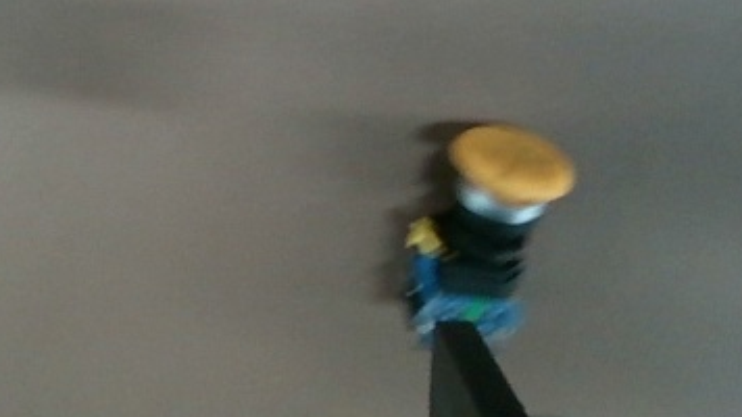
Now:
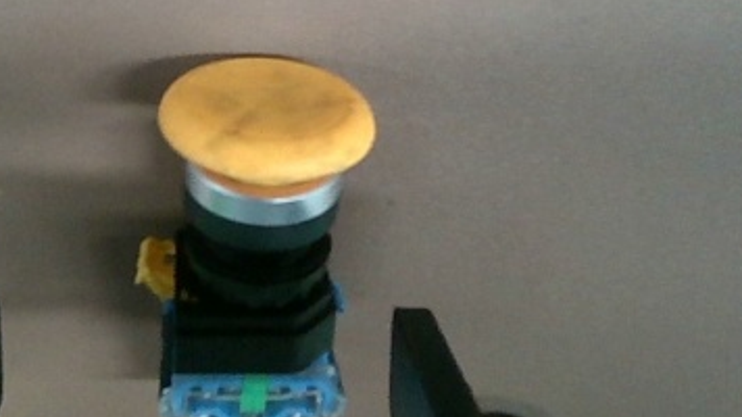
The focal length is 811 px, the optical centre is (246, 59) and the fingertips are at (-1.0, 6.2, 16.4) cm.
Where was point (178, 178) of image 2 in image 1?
[452, 186]
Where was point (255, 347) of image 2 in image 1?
[478, 285]
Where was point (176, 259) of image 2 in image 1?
[439, 231]
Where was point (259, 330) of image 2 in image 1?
[481, 277]
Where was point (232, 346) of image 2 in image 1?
[465, 284]
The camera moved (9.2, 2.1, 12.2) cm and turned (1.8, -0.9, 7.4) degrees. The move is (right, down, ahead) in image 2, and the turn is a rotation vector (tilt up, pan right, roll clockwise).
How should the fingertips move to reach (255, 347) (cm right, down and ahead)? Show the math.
Same point in image 1: (478, 285)
Lens distortion: small
Corrected for the turn = (478, 285) rotated by (-1.8, 0.9, -7.4) degrees = (523, 281)
Shift in x = 523 - 255 = 268 px
Pixels from centre = 523 - 246 = 277 px
Depth = (focal length * move right - pixels from centre * move ahead) / shift = (811 * 9.2 - 277 * 12.2) / 268 = (7461.2 - 3379.4) / 268 = 4081.8 / 268 = 15.2 cm
Right of the camera = (x - centre x) * depth / focal length = (255 - 246) * 15.2 / 811 = 0.2 cm
Down from the camera = (y - centre y) * depth / focal length = (347 - 59) * 15.2 / 811 = 5.4 cm
From the fingertips = (right, down, depth) - fingertips = (0.2, 5.4, 15.2) - (-1.0, 6.2, 16.4) = (1.2, -0.8, -1.2) cm
Between the fingers? yes
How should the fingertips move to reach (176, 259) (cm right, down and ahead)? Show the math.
Same point in image 1: (439, 231)
Lens distortion: small
Corrected for the turn = (439, 231) rotated by (-1.8, 0.9, -7.4) degrees = (476, 231)
Shift in x = 476 - 176 = 300 px
Pixels from centre = 476 - 246 = 230 px
Depth = (focal length * move right - pixels from centre * move ahead) / shift = (811 * 9.2 - 230 * 12.2) / 300 = (7461.2 - 2806) / 300 = 4655.2 / 300 = 15.5 cm
Right of the camera = (x - centre x) * depth / focal length = (176 - 246) * 15.5 / 811 = -1.3 cm
Down from the camera = (y - centre y) * depth / focal length = (259 - 59) * 15.5 / 811 = 3.8 cm
From the fingertips = (right, down, depth) - fingertips = (-1.3, 3.8, 15.5) - (-1.0, 6.2, 16.4) = (-0.3, -2.4, -0.9) cm
Between the fingers? no
